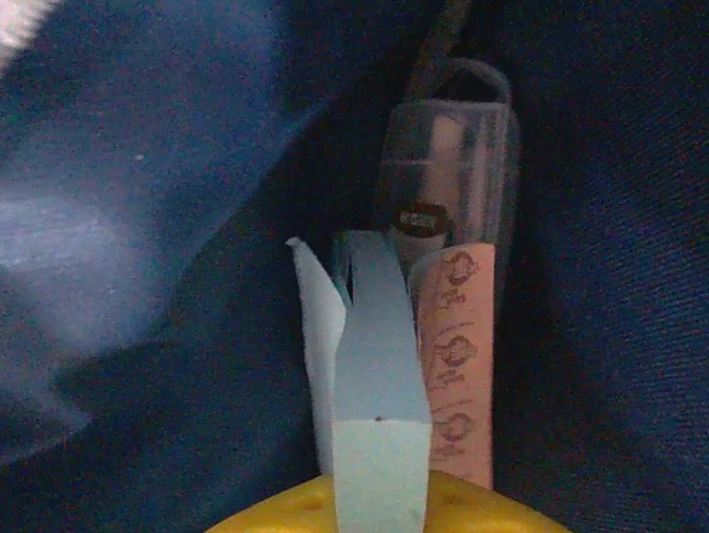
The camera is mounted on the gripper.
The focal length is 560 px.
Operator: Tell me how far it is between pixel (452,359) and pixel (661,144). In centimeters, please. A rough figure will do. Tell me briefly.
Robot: Straight-line distance, pixel (452,359) to pixel (661,144): 6 cm.
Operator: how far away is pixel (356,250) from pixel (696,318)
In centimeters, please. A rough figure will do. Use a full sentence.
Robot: The distance separating pixel (696,318) and pixel (356,250) is roughly 6 cm.
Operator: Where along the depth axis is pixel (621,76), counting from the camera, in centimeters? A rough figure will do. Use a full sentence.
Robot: Pixel (621,76) sits 11 cm from the camera.
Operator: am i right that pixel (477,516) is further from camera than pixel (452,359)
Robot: No
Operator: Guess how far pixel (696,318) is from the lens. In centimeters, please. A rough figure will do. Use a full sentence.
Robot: The camera sees pixel (696,318) at a depth of 10 cm.
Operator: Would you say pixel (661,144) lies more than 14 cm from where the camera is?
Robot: No
